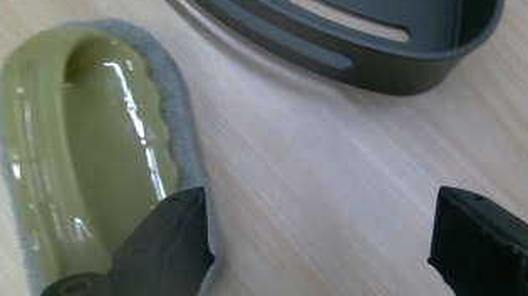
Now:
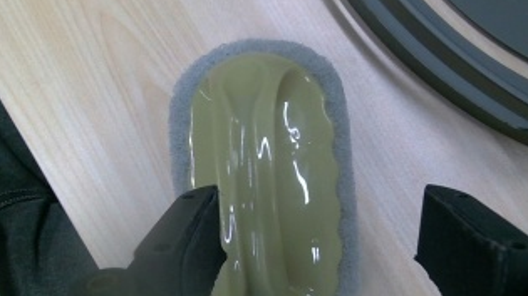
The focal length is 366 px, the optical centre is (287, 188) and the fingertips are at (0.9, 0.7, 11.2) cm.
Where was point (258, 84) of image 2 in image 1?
[48, 48]
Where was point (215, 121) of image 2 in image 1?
[12, 99]
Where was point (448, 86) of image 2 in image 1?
[270, 39]
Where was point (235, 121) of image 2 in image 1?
[20, 90]
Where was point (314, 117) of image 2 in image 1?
[137, 84]
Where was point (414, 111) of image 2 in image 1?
[253, 73]
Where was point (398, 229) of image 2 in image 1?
[258, 191]
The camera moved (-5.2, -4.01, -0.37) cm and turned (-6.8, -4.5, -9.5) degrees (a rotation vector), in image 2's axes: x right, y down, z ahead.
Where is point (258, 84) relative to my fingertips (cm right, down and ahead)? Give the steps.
In image 1: (48, 48)
Lens distortion: small
Without the rotation = (48, 48) rotated by (6.8, 4.5, 9.5) degrees = (104, -33)
Shift in x = 104 - 258 = -154 px
Pixels from centre = 104 - 287 = -183 px
Depth = (focal length · move right - pixels from centre · move ahead) / shift = (366 · (-5.2) - (-183) · (-0.37)) / (-154) = (-1903.2 - 67.71) / (-154) = -1970.91 / (-154) = 12.8 cm
Right of the camera = (x - centre x) · depth / focal length = (258 - 287) · 12.8 / 366 = -1.0 cm
Down from the camera = (y - centre y) · depth / focal length = (84 - 188) · 12.8 / 366 = -3.6 cm
Offset = (right, down, depth) - fingertips = (-1.0, -3.6, 12.8) - (0.9, 0.7, 11.2) = (-1.9, -4.3, 1.6) cm
Would closing now pinch that exact spot? no
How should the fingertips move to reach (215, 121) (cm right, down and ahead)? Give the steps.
In image 1: (12, 99)
Lens distortion: small
Without the rotation = (12, 99) rotated by (6.8, 4.5, 9.5) degrees = (65, 15)
Shift in x = 65 - 215 = -150 px
Pixels from centre = 65 - 287 = -222 px
Depth = (focal length · move right - pixels from centre · move ahead) / shift = (366 · (-5.2) - (-222) · (-0.37)) / (-150) = (-1903.2 - 82.14) / (-150) = -1985.34 / (-150) = 13.2 cm
Right of the camera = (x - centre x) · depth / focal length = (215 - 287) · 13.2 / 366 = -2.6 cm
Down from the camera = (y - centre y) · depth / focal length = (121 - 188) · 13.2 / 366 = -2.4 cm
Offset = (right, down, depth) - fingertips = (-2.6, -2.4, 13.2) - (0.9, 0.7, 11.2) = (-3.5, -3.1, 2.0) cm
Would closing now pinch that exact spot? no
